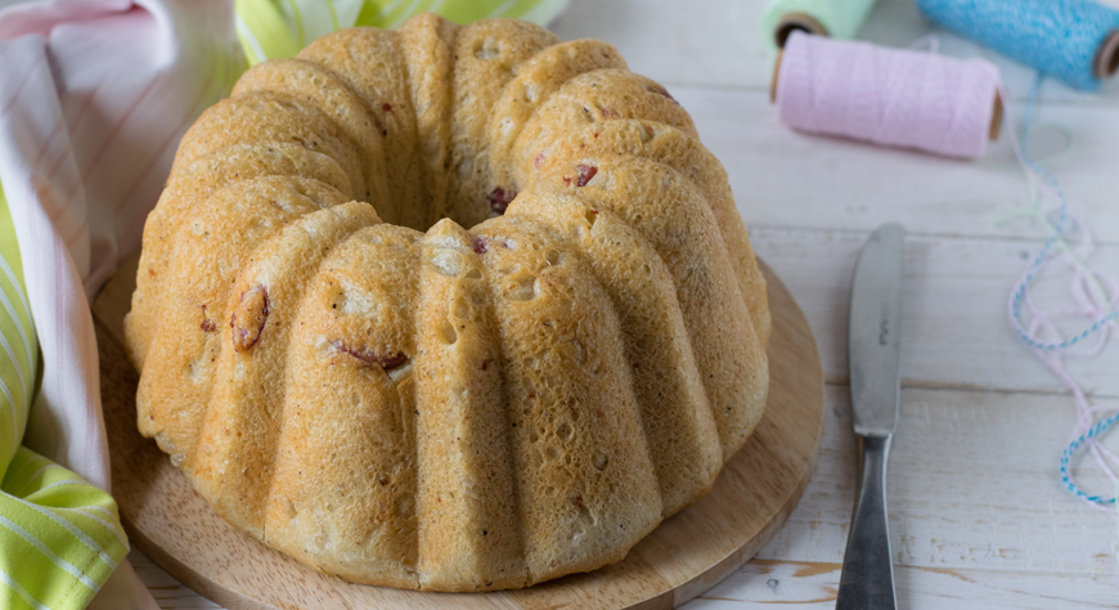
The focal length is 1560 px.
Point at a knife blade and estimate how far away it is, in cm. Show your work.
Position in the image: (876, 332)
Opposite edges: (871, 433), (881, 227)
Size in pixels = sqrt((881 - 871)^2 + (433 - 227)^2) = 206 px
Actual size ≈ 7.8 cm
Distance from the camera = focal length * actual size / size in pixels = 1560 * 7.8 / 206 = 59.1 cm
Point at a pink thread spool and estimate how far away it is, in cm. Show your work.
Position in the image: (886, 94)
Opposite edges: (773, 76), (1000, 115)
Size in pixels = sqrt((1000 - 773)^2 + (115 - 76)^2) = 230 px
Actual size ≈ 10.3 cm
Distance from the camera = focal length * actual size / size in pixels = 1560 * 10.3 / 230 = 69.9 cm
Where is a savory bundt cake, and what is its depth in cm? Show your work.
Position in the image: (440, 318)
Opposite edges: (136, 292), (764, 323)
Size in pixels = sqrt((764 - 136)^2 + (323 - 292)^2) = 629 px
Actual size ≈ 19.8 cm
Distance from the camera = focal length * actual size / size in pixels = 1560 * 19.8 / 629 = 49.1 cm
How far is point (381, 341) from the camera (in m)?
0.471
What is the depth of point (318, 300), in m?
0.475
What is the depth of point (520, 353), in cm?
47.4
